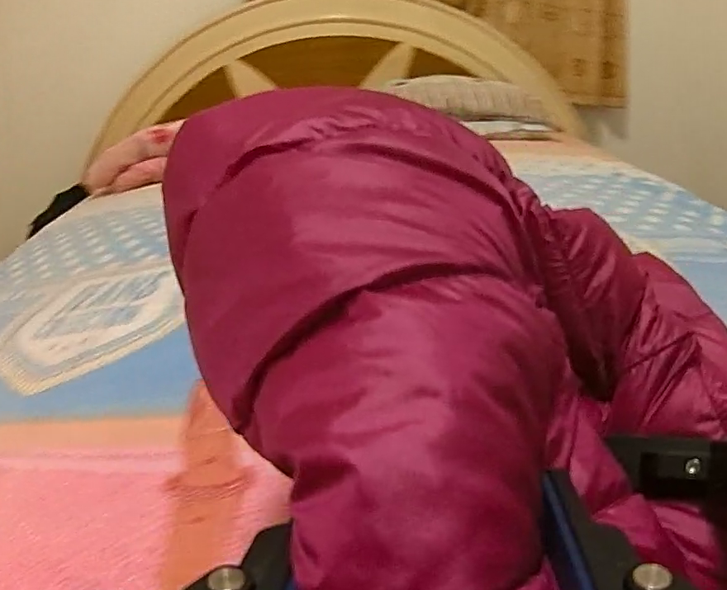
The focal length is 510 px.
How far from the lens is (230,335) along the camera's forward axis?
0.387 feet

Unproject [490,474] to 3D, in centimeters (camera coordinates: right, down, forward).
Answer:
(2.2, 3.2, 8.4)

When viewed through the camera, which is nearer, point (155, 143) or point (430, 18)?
point (155, 143)

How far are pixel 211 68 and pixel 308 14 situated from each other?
14.80 inches

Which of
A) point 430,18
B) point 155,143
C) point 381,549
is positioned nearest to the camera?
point 381,549

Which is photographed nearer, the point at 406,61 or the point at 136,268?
the point at 136,268

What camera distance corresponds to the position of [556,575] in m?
0.08

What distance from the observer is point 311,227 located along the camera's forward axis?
11.5cm

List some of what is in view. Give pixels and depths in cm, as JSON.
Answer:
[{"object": "cream arched headboard", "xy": [328, 55], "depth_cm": 161.8}, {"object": "shiny magenta puffer jacket", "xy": [386, 328], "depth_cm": 9.9}, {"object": "folded pink cloth", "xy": [130, 162], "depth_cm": 122.3}]

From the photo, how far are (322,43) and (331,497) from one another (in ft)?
5.82

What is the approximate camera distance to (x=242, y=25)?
5.077 ft

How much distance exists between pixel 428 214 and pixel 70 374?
1.590 ft

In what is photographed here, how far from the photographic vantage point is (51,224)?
1.09 m

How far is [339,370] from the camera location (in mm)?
96

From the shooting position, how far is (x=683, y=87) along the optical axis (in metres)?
1.65

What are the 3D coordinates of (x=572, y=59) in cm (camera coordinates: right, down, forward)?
(73.5, -90.2, 162.3)

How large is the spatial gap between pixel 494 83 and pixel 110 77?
1389 millimetres

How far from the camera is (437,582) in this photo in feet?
0.23
